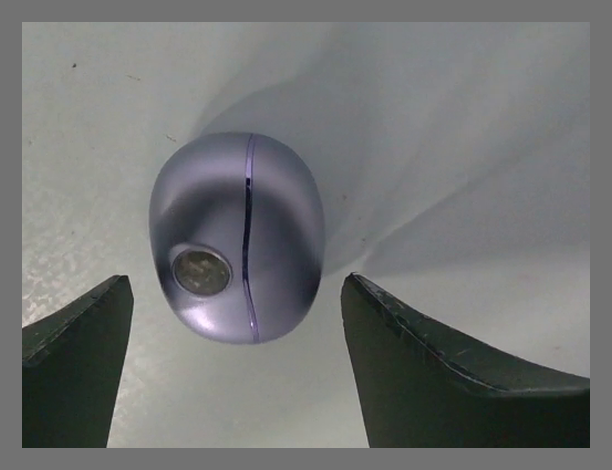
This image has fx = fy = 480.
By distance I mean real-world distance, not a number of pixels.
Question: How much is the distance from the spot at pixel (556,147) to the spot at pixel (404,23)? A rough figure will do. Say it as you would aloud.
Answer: Fifty-five millimetres.

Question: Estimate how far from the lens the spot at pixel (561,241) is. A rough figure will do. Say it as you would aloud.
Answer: One hundred fifty-five millimetres.

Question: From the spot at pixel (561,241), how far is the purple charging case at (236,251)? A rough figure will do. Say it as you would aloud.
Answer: One hundred millimetres.

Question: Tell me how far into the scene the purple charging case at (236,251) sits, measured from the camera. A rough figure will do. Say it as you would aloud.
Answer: One hundred twenty millimetres.

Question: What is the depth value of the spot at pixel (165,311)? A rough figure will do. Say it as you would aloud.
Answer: One hundred sixty-five millimetres.

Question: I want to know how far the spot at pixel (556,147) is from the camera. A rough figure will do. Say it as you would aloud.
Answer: One hundred thirty-nine millimetres.

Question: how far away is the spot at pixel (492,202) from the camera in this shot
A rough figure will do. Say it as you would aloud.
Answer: One hundred forty-seven millimetres.

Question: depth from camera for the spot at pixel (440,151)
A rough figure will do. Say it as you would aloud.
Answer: One hundred thirty-eight millimetres.

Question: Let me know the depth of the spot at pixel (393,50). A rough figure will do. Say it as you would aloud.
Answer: One hundred twenty-three millimetres.

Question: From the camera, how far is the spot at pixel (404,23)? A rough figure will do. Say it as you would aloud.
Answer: One hundred twenty millimetres.

